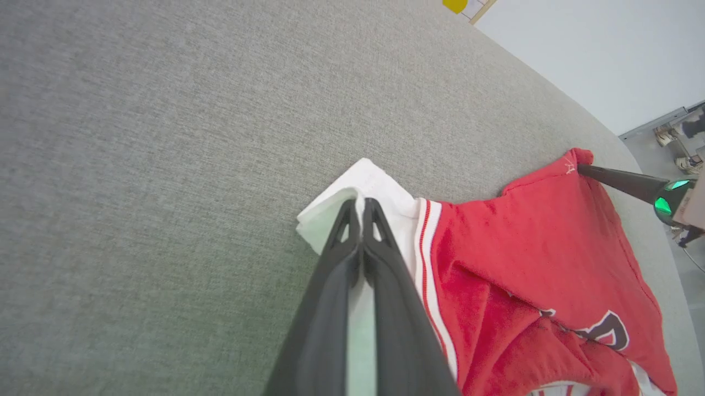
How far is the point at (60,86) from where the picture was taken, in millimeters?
116 mm
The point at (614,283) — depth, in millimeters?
250 mm
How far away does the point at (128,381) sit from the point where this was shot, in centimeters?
10.1 cm
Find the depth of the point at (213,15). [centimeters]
16.0 cm
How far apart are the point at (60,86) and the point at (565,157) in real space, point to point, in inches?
16.4 in
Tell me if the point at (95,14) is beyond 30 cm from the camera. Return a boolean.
False
